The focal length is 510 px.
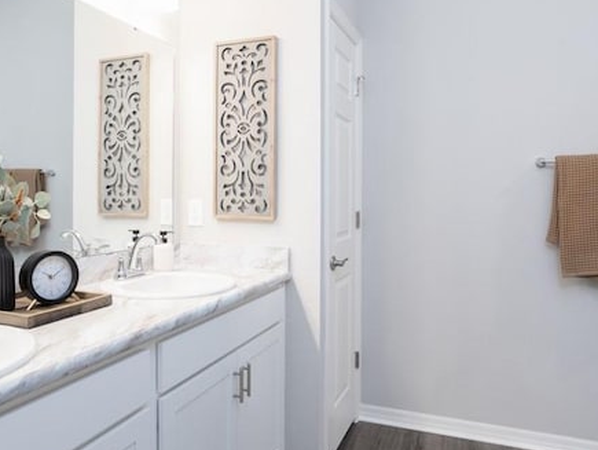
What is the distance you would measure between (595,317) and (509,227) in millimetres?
524

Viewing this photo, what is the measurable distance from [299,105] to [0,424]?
154cm

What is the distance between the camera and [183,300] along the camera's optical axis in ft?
4.92

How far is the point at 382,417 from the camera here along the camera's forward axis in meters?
2.73

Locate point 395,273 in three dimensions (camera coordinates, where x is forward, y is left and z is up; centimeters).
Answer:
(269, -49, -24)

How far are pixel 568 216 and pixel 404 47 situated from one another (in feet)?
3.63

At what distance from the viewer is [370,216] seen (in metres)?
2.72

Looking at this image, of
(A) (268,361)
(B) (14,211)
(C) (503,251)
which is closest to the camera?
(B) (14,211)

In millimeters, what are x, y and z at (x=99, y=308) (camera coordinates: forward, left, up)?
(1408, 557, -233)

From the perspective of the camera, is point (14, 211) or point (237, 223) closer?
point (14, 211)

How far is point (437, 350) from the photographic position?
265 cm

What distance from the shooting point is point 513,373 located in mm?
2549

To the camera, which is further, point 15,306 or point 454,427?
point 454,427

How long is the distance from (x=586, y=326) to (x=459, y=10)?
1.59 meters

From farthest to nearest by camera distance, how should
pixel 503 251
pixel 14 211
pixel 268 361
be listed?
pixel 503 251, pixel 268 361, pixel 14 211

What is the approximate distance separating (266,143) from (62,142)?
0.79 meters

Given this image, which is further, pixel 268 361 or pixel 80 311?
pixel 268 361

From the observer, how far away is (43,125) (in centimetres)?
155

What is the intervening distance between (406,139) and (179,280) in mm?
1372

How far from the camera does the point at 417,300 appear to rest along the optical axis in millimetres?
2669

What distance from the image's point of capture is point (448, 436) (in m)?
2.62

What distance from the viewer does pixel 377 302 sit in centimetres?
273

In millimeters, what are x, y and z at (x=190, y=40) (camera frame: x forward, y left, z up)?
(2224, 484, 820)
